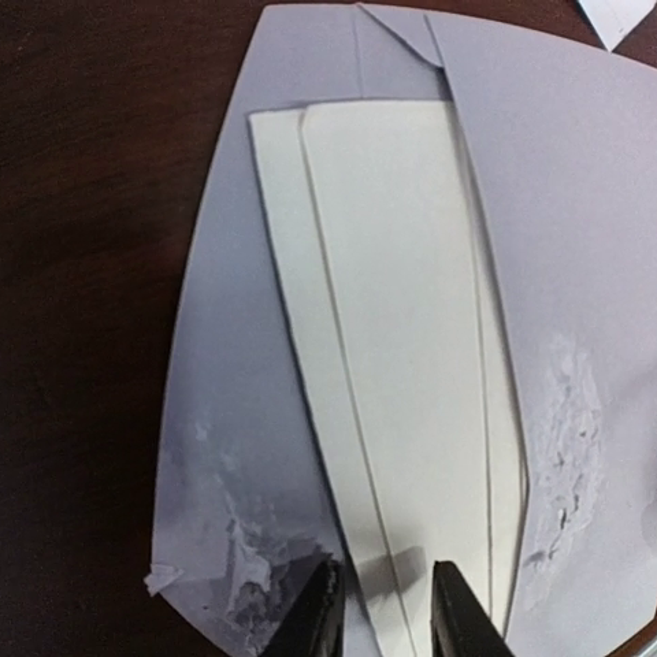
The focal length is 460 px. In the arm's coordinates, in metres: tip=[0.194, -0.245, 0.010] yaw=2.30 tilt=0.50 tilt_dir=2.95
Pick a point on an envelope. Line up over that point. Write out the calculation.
Envelope: at (570, 123)
Going straight down, the gripper lands at: (380, 571)
Offset right in the picture ≈ 0.051 m
Offset up in the picture ≈ 0.106 m
Picture right, in the arm's axes = (cos(yaw), sin(yaw)) = (cos(2.30), sin(2.30)) = (-0.666, 0.746)
Picture up, in the arm's axes = (-sin(yaw), cos(yaw)) = (-0.746, -0.666)
Move = offset right × picture right + offset up × picture up = 0.051 × (-0.666, 0.746) + 0.106 × (-0.746, -0.666) = (-0.113, -0.033) m
Target = tip + move = (0.194, -0.245) + (-0.113, -0.033) = (0.081, -0.278) m
Length of the move = √((-0.113)² + (-0.033)²) = 0.118 m
Lined up before moving (within 0.02 m)? 0.118 ≥ 0.02, so no
